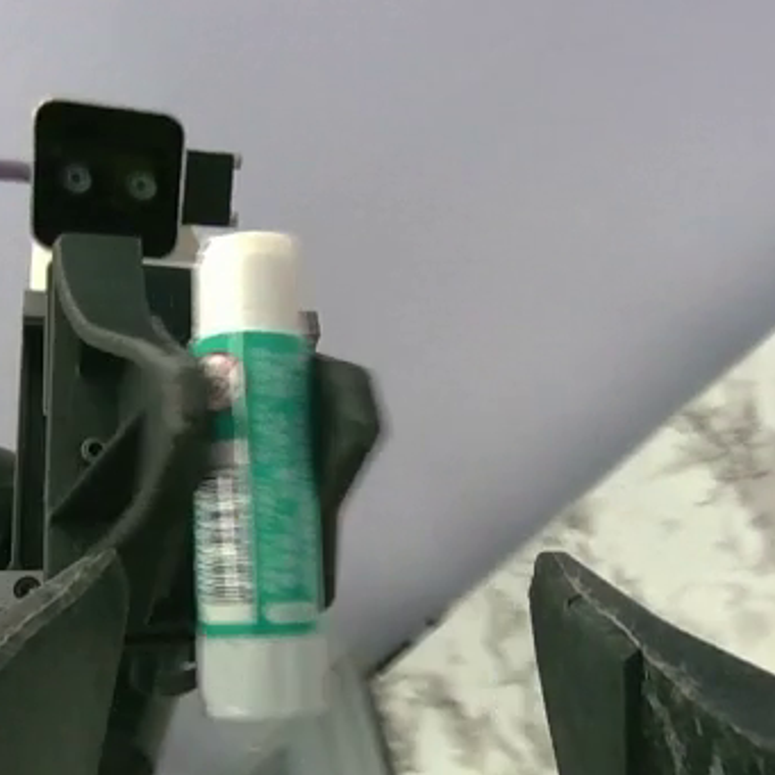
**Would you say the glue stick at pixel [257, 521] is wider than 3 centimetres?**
No.

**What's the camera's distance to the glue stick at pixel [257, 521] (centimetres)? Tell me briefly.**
The z-distance from the camera to the glue stick at pixel [257, 521] is 14.1 centimetres.

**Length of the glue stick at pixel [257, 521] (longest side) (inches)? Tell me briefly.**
From one end to the other, the glue stick at pixel [257, 521] is roughly 3.1 inches.

